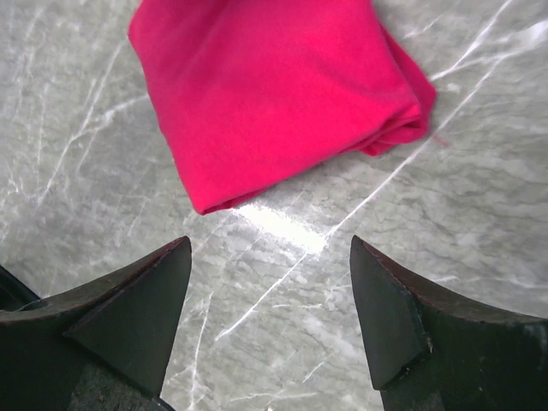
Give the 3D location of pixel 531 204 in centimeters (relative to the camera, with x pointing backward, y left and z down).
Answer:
(-22.0, -16.5, 0.0)

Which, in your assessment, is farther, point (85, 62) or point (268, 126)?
point (85, 62)

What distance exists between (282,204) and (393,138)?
106mm

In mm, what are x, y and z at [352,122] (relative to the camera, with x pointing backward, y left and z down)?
(-216, -46, -52)

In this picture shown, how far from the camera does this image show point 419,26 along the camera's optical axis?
23.7cm

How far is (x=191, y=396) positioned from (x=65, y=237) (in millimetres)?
241

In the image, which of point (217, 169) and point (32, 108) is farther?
point (32, 108)

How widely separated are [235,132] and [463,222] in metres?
0.18

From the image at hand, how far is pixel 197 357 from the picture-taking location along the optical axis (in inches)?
13.42

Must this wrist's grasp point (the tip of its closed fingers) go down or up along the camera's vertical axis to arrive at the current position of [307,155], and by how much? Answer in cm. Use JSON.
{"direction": "up", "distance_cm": 5.1}

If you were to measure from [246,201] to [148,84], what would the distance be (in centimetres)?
13.3

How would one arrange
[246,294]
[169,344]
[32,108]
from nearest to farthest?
[169,344], [246,294], [32,108]

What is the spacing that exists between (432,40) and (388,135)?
0.08 m

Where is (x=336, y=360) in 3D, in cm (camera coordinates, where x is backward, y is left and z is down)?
(-28.2, -4.6, 13.2)

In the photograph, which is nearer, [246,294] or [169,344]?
[169,344]

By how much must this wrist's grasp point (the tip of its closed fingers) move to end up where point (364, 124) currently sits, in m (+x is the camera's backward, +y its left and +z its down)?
(-0.063, -0.058, -0.068)

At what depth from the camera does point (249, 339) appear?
0.32 m

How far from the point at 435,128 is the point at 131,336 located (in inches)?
9.03

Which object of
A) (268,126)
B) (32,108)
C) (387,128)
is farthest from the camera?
(32,108)

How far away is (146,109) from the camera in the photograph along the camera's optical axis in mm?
341

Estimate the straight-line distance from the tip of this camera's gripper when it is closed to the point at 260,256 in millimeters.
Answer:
156

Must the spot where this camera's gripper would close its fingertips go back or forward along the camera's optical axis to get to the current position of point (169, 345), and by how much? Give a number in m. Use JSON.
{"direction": "back", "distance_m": 0.028}

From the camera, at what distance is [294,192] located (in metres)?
0.28

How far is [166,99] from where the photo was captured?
27.4cm

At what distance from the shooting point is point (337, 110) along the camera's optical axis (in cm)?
21.9

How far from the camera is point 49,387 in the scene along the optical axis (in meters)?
0.06

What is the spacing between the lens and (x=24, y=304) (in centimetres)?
44.1
